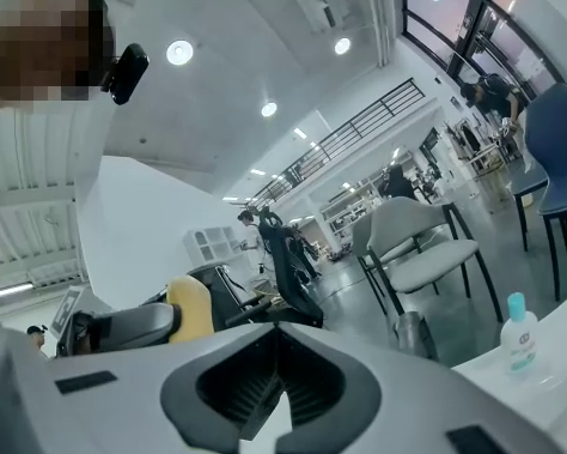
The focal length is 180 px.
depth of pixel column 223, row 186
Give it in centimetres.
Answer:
743.2
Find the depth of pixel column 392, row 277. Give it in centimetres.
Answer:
81.2
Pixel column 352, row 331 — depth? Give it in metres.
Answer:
1.346
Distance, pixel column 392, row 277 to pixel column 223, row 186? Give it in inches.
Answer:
299.0
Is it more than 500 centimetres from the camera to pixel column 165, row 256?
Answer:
no
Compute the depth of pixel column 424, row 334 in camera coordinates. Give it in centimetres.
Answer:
16.0
